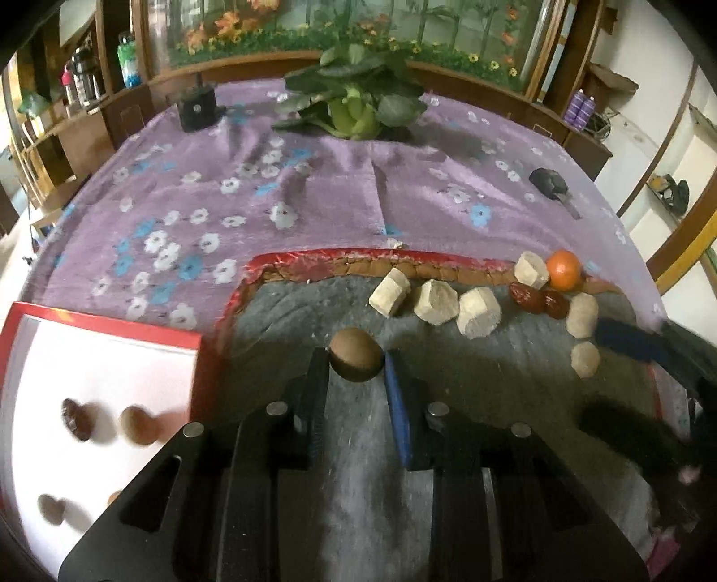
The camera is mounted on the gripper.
Operator: To approach the orange located at (563, 269), should a gripper at the image's centre head right or left in the picture?
Robot: right
Operator: After rotating this photo by 360 degrees, is the leafy potted plant to the left or right of the black key fob?
Robot: left
Operator: Suppose the image is rotated so its right edge becomes the top edge. Would the round brown fruit located at (356, 360) be above or below the black key fob?
Robot: below
Operator: Which way does the round brown fruit located at (356, 360) slide in the picture if it's pulled toward the orange located at (563, 269), right or left?
Robot: right
